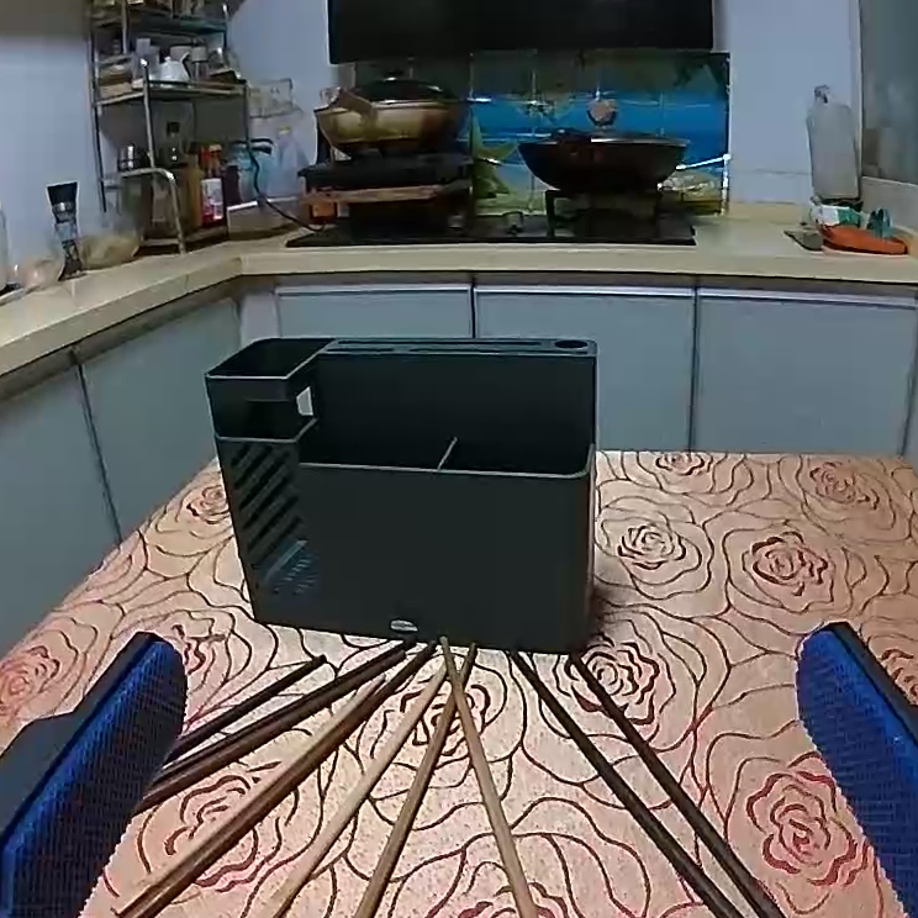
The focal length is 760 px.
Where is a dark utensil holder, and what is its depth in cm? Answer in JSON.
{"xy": [412, 490], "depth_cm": 39.3}
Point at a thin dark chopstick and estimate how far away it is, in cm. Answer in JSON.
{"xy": [748, 885], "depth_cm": 25.3}
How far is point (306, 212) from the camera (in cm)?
169.7
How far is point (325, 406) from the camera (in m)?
0.431
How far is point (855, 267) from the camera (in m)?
1.085
